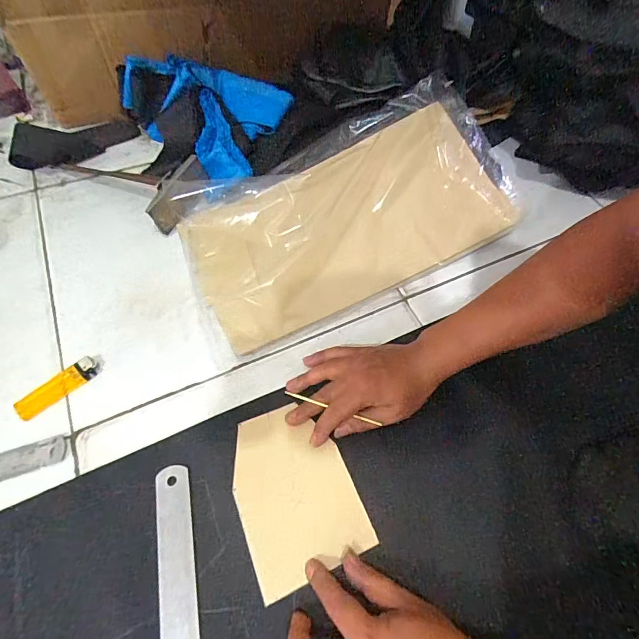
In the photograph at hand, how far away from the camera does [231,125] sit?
60.3 centimetres

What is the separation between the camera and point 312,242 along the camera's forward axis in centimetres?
55.5

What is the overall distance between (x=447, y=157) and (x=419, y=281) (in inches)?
7.67

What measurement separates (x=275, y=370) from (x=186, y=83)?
0.474m

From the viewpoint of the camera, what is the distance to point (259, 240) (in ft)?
1.780

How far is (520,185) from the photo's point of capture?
628mm

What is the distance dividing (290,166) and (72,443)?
432 mm

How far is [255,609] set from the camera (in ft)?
1.167

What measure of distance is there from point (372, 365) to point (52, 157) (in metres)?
0.574

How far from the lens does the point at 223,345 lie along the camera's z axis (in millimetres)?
483

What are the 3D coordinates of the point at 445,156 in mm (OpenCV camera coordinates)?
(187, -239, 560)

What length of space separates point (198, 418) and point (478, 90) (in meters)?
0.664

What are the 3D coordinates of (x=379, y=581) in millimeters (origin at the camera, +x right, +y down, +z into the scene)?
(53, 221, 340)

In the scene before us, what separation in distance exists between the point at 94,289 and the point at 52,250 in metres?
0.088

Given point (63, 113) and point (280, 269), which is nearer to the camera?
point (280, 269)

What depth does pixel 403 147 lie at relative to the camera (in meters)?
0.569

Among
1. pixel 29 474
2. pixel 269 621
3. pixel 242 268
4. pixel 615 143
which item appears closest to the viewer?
pixel 269 621

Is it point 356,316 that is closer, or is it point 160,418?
point 160,418

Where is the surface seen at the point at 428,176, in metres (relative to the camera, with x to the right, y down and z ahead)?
(0.165, -0.214, 0.572)

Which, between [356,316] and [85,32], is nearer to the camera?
[356,316]

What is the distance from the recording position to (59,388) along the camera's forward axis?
45.1 cm

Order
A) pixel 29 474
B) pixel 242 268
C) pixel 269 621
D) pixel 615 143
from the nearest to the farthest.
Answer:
pixel 269 621 → pixel 29 474 → pixel 242 268 → pixel 615 143

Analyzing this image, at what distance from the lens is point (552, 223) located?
61.0 centimetres
